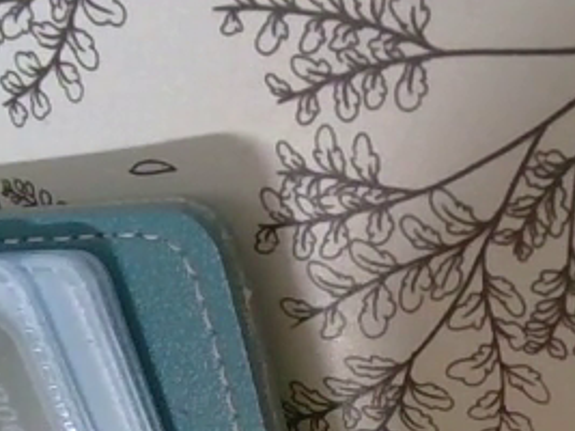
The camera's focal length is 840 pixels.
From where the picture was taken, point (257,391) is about 7.9 centimeters away.
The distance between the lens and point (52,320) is 8.1 centimeters.
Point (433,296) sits 7.6 centimeters from the camera.
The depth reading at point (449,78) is 6.8 centimeters.
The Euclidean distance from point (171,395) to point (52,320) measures 1.3 centimeters.
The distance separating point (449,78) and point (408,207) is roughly 1.2 centimeters.
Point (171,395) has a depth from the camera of 8.1 centimeters.
